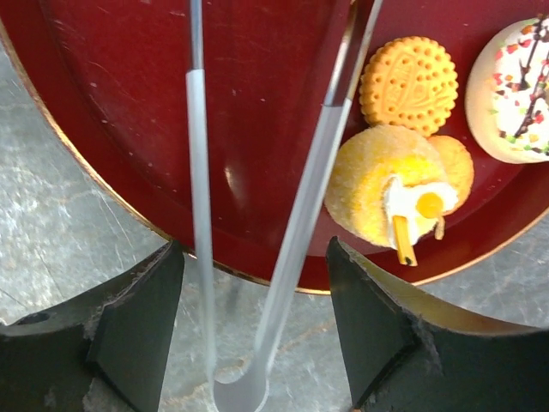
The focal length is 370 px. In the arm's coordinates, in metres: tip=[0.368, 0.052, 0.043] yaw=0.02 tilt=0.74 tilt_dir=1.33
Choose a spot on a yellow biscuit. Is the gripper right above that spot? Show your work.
Yellow biscuit: pixel (456, 159)
Spot straight below the gripper: (240, 231)
Error right in the image: about 0.098 m
Error up in the image: about 0.035 m
Image right, in the arm's axes = (cos(yaw), sin(yaw)) = (cos(0.02), sin(0.02)) = (1.000, 0.020)
Image up, in the arm's axes = (-sin(yaw), cos(yaw)) = (-0.020, 1.000)
Move = error right * image right + error up * image up = 0.098 * (1.000, 0.020) + 0.035 * (-0.020, 1.000) = (0.097, 0.037) m
Target = tip + move = (0.368, 0.052) + (0.097, 0.037) = (0.465, 0.089) m
Distance to move = sqrt(0.097^2 + 0.037^2) = 0.104 m
Lined up (within 0.02 m)? 0.104 >= 0.02, so no
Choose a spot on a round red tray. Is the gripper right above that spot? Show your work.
Round red tray: pixel (100, 51)
Spot straight below the gripper: (240, 231)
Error right in the image: about -0.057 m
Error up in the image: about 0.079 m
Image right, in the arm's axes = (cos(yaw), sin(yaw)) = (cos(0.02), sin(0.02)) = (1.000, 0.020)
Image up, in the arm's axes = (-sin(yaw), cos(yaw)) = (-0.020, 1.000)
Move = error right * image right + error up * image up = -0.057 * (1.000, 0.020) + 0.079 * (-0.020, 1.000) = (-0.059, 0.078) m
Target = tip + move = (0.368, 0.052) + (-0.059, 0.078) = (0.309, 0.130) m
Distance to move = sqrt((-0.059)^2 + 0.078^2) = 0.098 m
Lined up (within 0.02 m)? 0.098 >= 0.02, so no
